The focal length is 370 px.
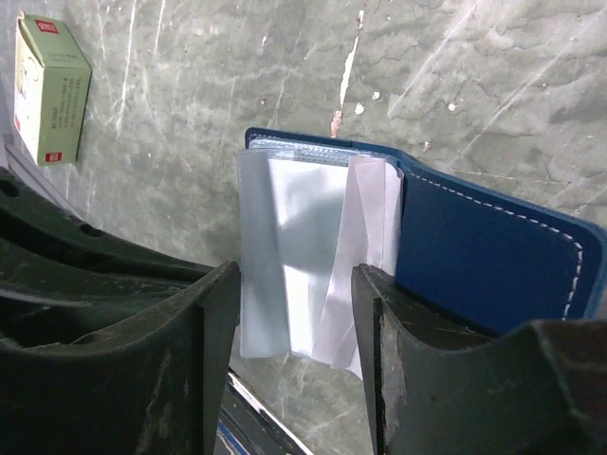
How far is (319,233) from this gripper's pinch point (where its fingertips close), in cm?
1.7

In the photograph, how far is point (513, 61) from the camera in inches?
4.20

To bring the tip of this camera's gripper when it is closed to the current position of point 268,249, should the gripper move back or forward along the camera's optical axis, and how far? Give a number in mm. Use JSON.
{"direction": "forward", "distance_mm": 21}

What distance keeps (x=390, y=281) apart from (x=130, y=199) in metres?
0.24

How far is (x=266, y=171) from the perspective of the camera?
0.542ft

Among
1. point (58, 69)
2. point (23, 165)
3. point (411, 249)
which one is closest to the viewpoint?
point (411, 249)

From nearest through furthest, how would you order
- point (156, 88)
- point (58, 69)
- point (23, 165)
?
point (156, 88), point (58, 69), point (23, 165)

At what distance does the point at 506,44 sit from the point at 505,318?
0.08m

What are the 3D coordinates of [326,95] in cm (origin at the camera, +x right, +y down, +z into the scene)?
(0.7, -5.3, 15.1)

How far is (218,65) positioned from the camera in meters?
0.19

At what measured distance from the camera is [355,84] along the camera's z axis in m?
0.14

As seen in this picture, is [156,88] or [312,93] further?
[156,88]

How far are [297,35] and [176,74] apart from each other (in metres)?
0.10

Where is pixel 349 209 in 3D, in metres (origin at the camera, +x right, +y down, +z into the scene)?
(0.015, -0.006, 0.141)

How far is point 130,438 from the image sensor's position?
0.220ft

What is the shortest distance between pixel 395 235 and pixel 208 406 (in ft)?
0.28

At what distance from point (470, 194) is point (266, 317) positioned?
10.2cm

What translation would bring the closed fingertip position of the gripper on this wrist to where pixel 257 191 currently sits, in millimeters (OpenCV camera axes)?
(-21, -32, 19)

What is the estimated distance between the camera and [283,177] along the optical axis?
0.530 feet

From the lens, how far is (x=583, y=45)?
9.6 cm

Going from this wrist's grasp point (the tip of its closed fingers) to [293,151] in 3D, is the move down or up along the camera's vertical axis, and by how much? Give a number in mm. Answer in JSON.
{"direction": "up", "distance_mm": 48}

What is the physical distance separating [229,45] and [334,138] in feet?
0.26

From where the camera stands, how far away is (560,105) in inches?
4.02

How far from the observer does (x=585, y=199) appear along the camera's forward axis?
104 millimetres

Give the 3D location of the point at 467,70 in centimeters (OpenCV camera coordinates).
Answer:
(4.9, -4.8, 11.5)

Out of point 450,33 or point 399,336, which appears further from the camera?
point 450,33

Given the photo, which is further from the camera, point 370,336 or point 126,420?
point 370,336
